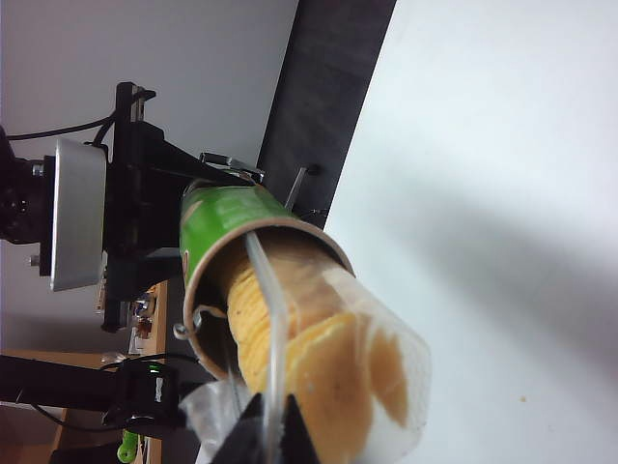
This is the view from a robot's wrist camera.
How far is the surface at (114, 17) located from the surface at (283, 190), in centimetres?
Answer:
It's about 134.2 cm.
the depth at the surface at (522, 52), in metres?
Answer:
It's about 0.326 m away.
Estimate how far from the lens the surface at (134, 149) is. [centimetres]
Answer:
Roughly 28.8 cm from the viewpoint.
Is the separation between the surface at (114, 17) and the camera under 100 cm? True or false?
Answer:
False.
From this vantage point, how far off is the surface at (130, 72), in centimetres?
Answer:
The surface at (130, 72) sits about 254.0 cm away.
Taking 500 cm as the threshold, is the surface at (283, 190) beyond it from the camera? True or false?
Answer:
False.
